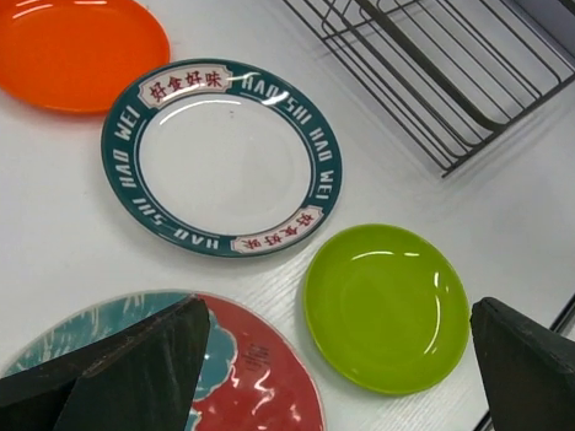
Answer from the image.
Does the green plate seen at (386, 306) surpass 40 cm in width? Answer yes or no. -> No.
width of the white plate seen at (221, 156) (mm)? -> 196 mm.
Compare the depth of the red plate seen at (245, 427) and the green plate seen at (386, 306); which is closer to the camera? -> The red plate.
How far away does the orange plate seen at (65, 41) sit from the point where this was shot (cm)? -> 41.9 cm.
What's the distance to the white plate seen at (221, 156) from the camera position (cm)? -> 42.2 cm.
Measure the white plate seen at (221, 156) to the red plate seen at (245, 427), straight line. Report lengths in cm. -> 22.8 cm.
